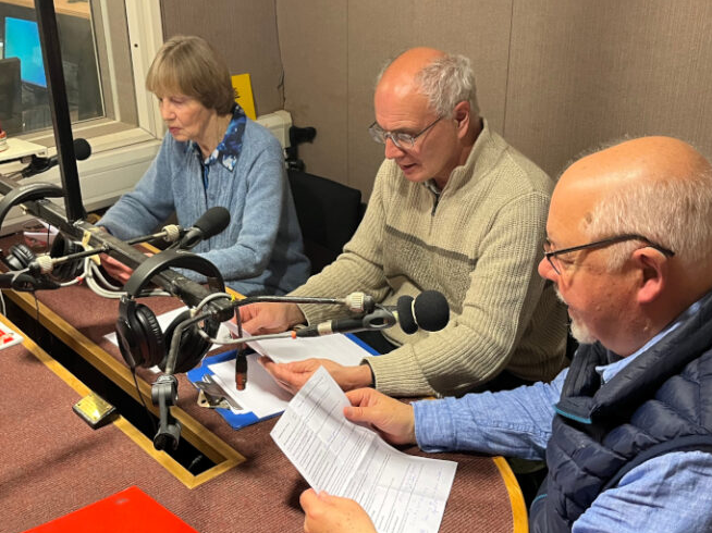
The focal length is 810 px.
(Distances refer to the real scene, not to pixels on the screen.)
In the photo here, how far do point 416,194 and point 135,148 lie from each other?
1.26m

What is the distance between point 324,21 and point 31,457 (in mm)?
2068

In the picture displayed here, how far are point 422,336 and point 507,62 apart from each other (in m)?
1.01

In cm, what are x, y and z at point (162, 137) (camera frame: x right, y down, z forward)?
(-70, -47, 293)

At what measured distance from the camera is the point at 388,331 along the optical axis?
82.5 inches

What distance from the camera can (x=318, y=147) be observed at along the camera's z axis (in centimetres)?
330

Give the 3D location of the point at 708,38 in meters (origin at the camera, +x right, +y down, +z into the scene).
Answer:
(0.89, -0.58, 2.08)

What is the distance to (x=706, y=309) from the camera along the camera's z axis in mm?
1093

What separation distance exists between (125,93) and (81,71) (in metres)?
0.17

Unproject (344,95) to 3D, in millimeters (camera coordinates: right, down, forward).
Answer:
(-45, -654, 3090)

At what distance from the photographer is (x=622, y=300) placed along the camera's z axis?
1.14 m

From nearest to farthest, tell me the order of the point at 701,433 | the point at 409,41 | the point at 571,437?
1. the point at 701,433
2. the point at 571,437
3. the point at 409,41

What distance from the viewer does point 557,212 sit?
3.90 ft

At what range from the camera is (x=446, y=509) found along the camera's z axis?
1.36 metres

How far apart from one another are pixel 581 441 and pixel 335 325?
1.28 feet

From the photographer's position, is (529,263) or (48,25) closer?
(48,25)

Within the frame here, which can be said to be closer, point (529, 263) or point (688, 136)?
point (529, 263)

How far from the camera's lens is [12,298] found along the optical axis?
7.33ft

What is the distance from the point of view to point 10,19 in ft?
8.57

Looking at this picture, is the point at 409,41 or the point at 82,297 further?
the point at 409,41

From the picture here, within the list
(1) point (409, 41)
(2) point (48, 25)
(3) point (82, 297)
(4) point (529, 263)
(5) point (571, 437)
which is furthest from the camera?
(1) point (409, 41)

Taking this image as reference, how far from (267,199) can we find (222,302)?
1.10 metres

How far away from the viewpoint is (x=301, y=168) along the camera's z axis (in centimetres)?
337
